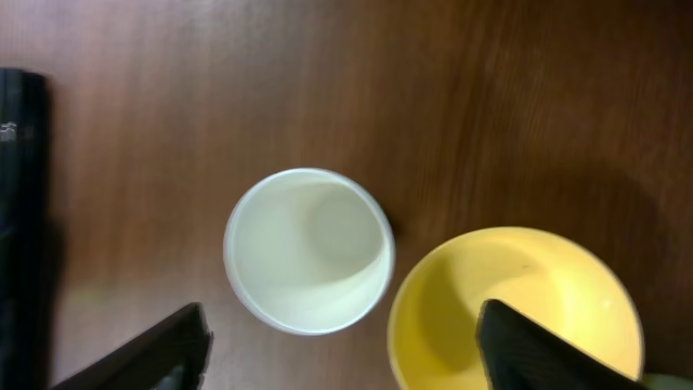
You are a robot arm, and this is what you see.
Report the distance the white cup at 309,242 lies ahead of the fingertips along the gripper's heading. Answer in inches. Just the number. 5.4
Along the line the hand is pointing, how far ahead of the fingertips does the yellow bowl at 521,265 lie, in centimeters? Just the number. 10.6
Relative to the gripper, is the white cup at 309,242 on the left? yes
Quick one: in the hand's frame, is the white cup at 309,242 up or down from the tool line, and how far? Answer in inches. 2.6 down
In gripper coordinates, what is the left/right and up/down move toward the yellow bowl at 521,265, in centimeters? 10.9 right and 6.3 down
